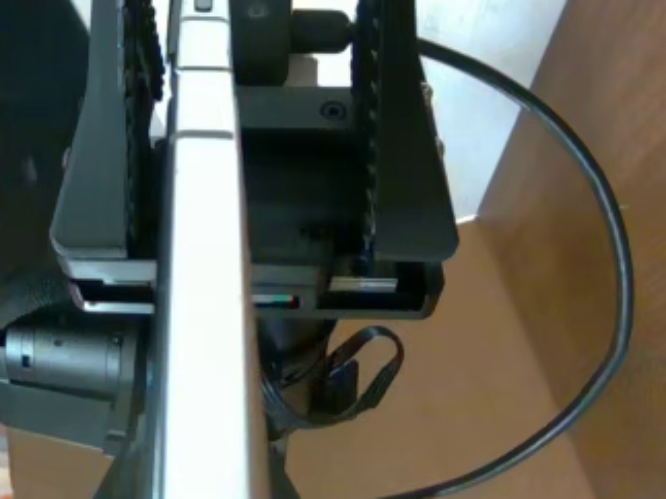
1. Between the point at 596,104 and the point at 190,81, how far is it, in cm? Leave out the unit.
56.4
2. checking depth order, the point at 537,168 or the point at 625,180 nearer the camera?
point at 625,180
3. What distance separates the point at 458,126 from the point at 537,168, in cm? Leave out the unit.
9.4
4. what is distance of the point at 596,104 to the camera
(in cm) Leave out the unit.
59.8
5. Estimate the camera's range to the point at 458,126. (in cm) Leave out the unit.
74.9
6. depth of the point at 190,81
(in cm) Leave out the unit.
9.6
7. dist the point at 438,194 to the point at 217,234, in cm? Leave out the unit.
7.9
